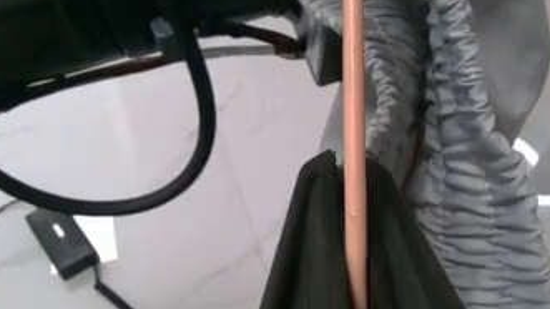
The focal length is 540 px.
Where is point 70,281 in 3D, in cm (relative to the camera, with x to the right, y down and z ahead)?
(-47.6, 29.7, 124.6)

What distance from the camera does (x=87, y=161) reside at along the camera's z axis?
1.485 metres

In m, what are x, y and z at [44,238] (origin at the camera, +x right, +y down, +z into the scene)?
(-0.548, 0.200, 1.277)

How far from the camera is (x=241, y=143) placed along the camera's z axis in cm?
156.4

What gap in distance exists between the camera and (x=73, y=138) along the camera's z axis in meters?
1.536

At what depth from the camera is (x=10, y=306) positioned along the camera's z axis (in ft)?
3.945

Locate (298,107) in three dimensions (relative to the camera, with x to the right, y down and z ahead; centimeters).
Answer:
(7.6, -14.9, 170.9)

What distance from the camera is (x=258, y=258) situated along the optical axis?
4.320 ft

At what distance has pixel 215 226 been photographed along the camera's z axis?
4.488 feet

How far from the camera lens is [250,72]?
1.794 meters

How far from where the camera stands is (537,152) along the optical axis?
4.866ft

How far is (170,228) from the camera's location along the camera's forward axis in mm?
1357
